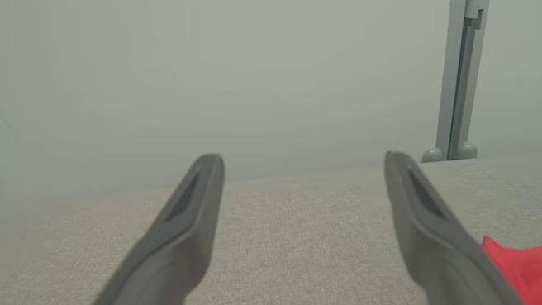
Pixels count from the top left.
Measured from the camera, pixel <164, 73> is 68.4 cm away.
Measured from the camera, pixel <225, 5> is 64.3 cm away.
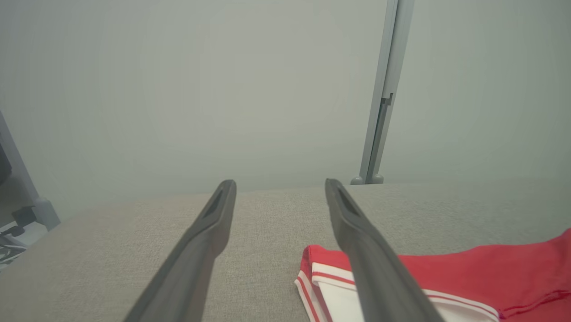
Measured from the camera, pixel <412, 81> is 65.0 cm away.
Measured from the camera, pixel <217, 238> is 7.9 cm away.
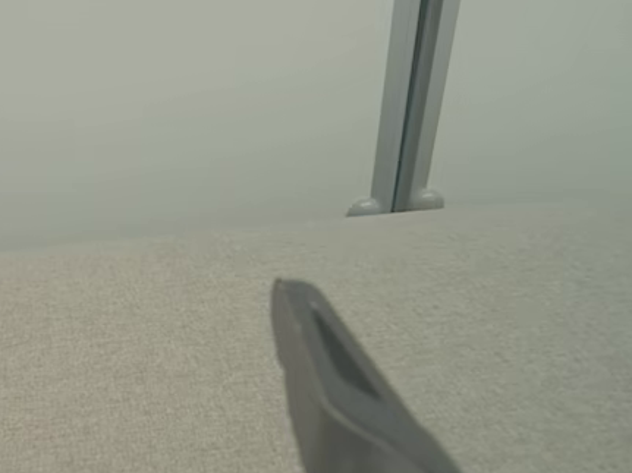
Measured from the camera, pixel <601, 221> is 53.7 cm away.
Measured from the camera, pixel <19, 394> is 31.6 cm away.
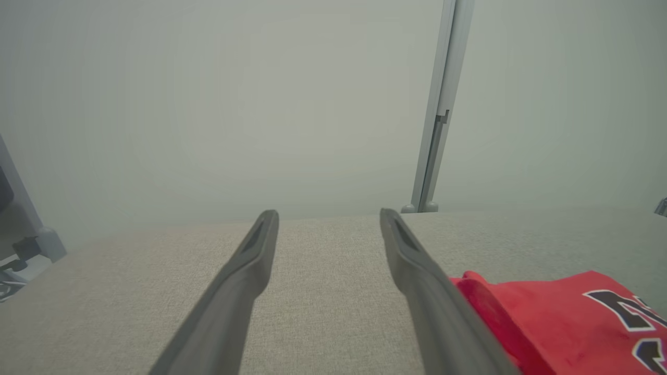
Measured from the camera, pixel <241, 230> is 37.5 cm away.
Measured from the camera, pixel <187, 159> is 59.1 cm away.
